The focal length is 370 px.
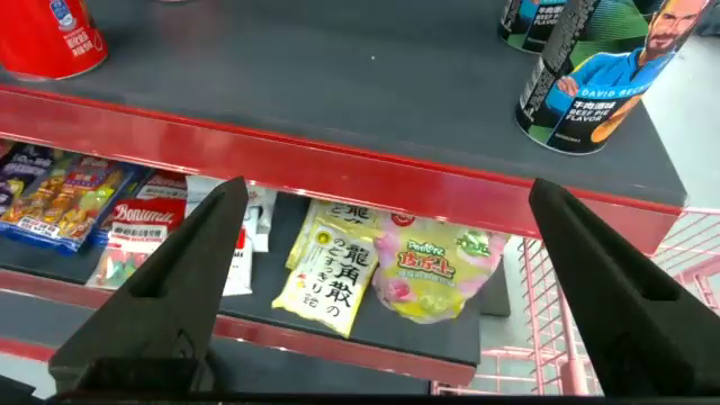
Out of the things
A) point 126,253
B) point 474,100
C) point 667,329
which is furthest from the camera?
point 126,253

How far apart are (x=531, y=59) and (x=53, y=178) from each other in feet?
2.668

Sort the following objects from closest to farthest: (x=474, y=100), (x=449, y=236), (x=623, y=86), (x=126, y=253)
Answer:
(x=623, y=86) < (x=474, y=100) < (x=449, y=236) < (x=126, y=253)

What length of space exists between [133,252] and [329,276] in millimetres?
330

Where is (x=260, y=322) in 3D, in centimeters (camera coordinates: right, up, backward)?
(-15.8, -19.2, -59.5)

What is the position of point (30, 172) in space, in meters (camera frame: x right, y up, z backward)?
(-0.633, 0.058, -0.719)

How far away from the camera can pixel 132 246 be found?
62.4cm

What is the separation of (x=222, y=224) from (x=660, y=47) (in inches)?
8.92

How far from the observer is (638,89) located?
8.28 inches

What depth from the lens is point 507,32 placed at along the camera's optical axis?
33.6 cm

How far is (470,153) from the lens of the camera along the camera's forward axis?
0.245 meters

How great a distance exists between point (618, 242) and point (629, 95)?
168 mm

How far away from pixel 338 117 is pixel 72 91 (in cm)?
18.9

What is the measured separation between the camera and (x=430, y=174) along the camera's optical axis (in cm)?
24.4

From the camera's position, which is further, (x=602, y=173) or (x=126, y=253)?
(x=126, y=253)

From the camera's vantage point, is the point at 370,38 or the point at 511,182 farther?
the point at 370,38

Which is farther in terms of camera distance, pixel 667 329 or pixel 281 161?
pixel 281 161

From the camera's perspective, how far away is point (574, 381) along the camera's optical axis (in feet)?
1.192

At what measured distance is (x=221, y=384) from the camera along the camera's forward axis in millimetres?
888

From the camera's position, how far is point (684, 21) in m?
0.179

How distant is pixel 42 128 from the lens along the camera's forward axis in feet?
0.891

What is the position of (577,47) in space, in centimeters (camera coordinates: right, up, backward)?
(12.0, 8.5, -20.4)

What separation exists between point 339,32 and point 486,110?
0.520 ft
